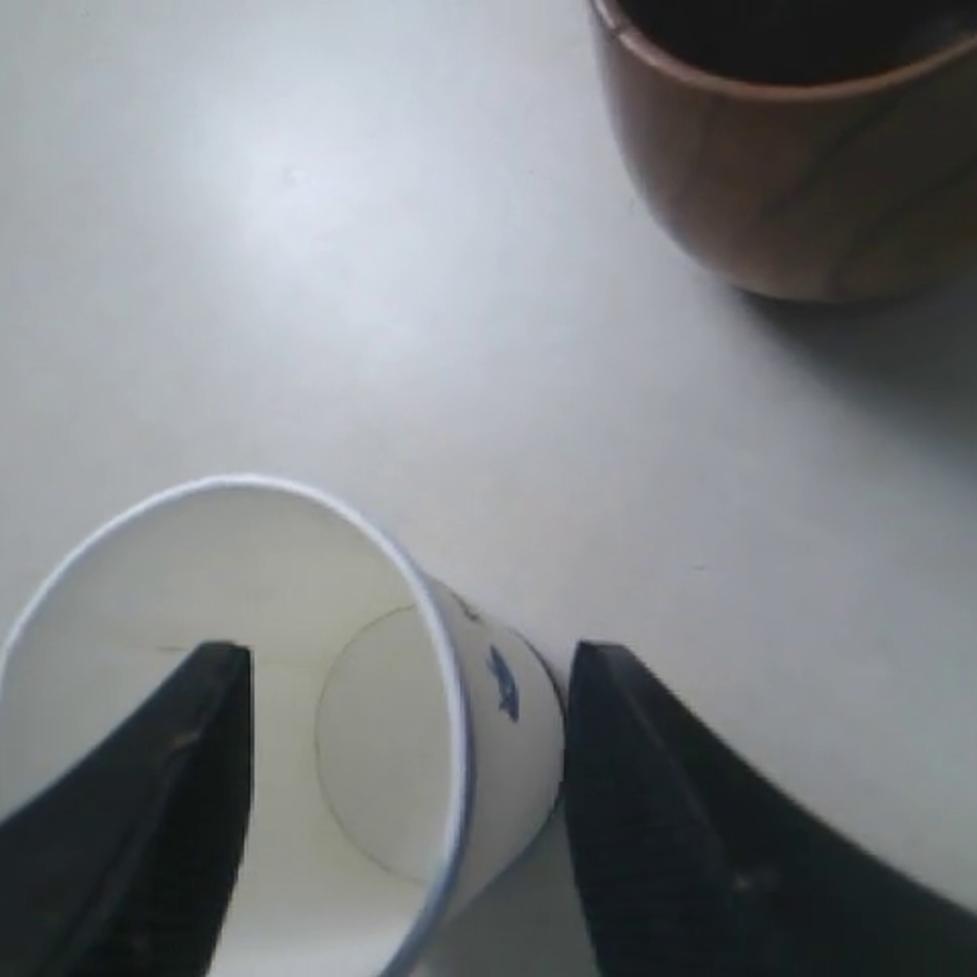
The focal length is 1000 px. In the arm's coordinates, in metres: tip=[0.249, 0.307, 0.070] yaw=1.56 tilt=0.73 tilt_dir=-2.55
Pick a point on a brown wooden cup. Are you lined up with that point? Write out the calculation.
Brown wooden cup: at (829, 171)
Going straight down, the gripper lands at: (476, 709)
Offset right in the picture ≈ 0.049 m
Offset up in the picture ≈ 0.072 m
Picture right, in the arm's axes = (cos(yaw), sin(yaw)) = (cos(1.56), sin(1.56)) = (0.011, 1.000)
Picture up, in the arm's axes = (-sin(yaw), cos(yaw)) = (-1.000, 0.011)
Move = offset right * picture right + offset up * picture up = 0.049 * (0.011, 1.000) + 0.072 * (-1.000, 0.011) = (-0.071, 0.050) m
Target = tip + move = (0.249, 0.307) + (-0.071, 0.050) = (0.178, 0.357) m
Length of the move = sqrt((-0.071)^2 + 0.050^2) = 0.087 m
Lined up (within 0.02 m)? 0.087 >= 0.02, so no
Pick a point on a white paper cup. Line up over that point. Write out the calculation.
White paper cup: at (159, 613)
Going straight down, the gripper lands at: (476, 709)
Offset right in the picture ≈ -0.055 m
Offset up in the picture ≈ 0.013 m
Picture right, in the arm's axes = (cos(yaw), sin(yaw)) = (cos(1.56), sin(1.56)) = (0.011, 1.000)
Picture up, in the arm's axes = (-sin(yaw), cos(yaw)) = (-1.000, 0.011)
Move = offset right * picture right + offset up * picture up = -0.055 * (0.011, 1.000) + 0.013 * (-1.000, 0.011) = (-0.014, -0.055) m
Target = tip + move = (0.249, 0.307) + (-0.014, -0.055) = (0.235, 0.252) m
Length of the move = sqrt((-0.014)^2 + (-0.055)^2) = 0.057 m
Lined up before moving (within 0.02 m)? 0.057 >= 0.02, so no
